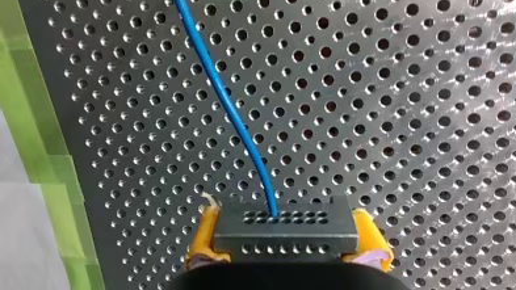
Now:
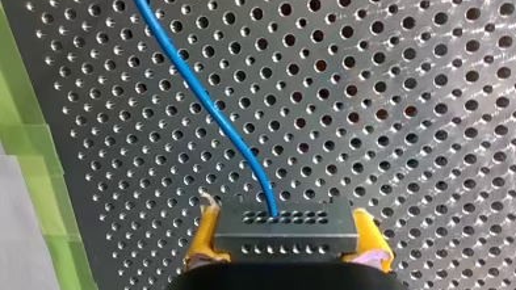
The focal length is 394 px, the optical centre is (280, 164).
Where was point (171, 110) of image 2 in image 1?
[183, 121]
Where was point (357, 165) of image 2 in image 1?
[363, 175]
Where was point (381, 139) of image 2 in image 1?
[386, 150]
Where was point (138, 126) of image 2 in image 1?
[151, 136]
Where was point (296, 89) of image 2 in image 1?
[304, 102]
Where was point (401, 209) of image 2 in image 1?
[405, 218]
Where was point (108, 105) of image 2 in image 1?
[122, 116]
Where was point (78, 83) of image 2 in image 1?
[94, 95]
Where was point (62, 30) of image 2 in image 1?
[81, 45]
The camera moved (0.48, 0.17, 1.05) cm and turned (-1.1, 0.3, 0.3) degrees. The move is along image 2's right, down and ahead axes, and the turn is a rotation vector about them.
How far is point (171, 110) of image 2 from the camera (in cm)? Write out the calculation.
In image 1: (183, 121)
Lens distortion: small
Without the rotation = (183, 121) rotated by (1.1, -0.3, -0.3) degrees = (180, 114)
Disparity in x = 180 − 171 = 9 px, too small to triangulate
Estimated depth ≈ 31.6 cm
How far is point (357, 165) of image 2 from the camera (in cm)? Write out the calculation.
In image 1: (363, 175)
Lens distortion: small
Without the rotation = (363, 175) rotated by (1.1, -0.3, -0.3) degrees = (361, 167)
Disparity in x = 361 − 357 = 4 px, too small to triangulate
Estimated depth ≈ 31.3 cm
